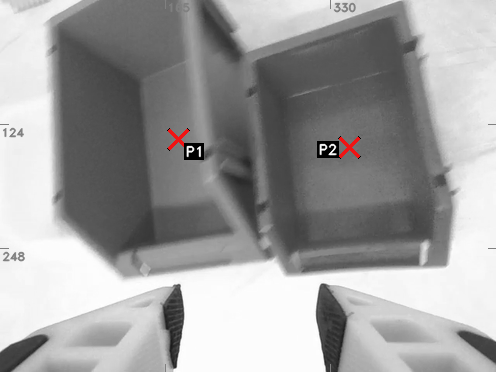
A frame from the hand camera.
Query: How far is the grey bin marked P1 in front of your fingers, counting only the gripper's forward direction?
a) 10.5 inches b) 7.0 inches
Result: a
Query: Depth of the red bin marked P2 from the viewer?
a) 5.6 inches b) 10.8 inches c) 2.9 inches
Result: b
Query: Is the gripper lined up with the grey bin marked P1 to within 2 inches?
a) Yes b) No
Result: b
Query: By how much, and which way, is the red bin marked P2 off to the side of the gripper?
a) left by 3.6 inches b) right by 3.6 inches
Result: b
